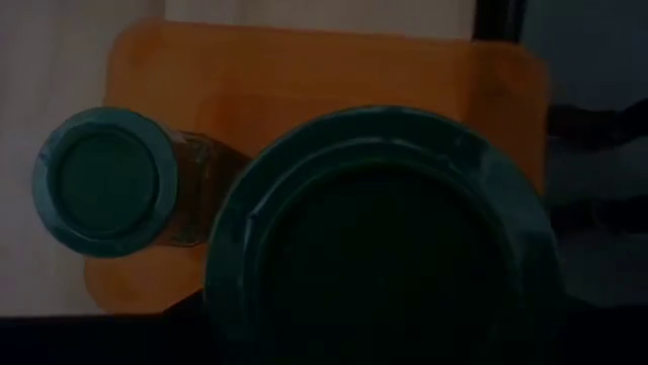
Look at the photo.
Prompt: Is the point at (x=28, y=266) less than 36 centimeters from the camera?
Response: yes

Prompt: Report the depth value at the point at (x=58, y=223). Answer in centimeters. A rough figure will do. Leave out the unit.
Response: 10

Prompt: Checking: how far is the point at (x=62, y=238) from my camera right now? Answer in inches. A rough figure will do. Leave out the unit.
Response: 4

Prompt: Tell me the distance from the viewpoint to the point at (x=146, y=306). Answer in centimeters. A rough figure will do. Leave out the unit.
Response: 19

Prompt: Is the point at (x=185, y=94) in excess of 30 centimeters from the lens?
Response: no

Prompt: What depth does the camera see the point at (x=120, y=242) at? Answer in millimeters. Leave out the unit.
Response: 97

